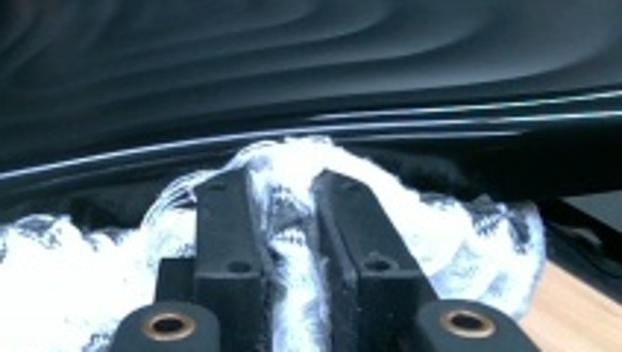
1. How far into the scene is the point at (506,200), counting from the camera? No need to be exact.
14 cm
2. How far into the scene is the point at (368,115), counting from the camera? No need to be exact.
13 cm
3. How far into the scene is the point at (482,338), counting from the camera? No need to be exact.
7 cm
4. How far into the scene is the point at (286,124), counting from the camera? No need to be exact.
13 cm
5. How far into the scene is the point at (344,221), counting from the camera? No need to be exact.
9 cm
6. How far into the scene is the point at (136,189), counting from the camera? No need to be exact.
13 cm
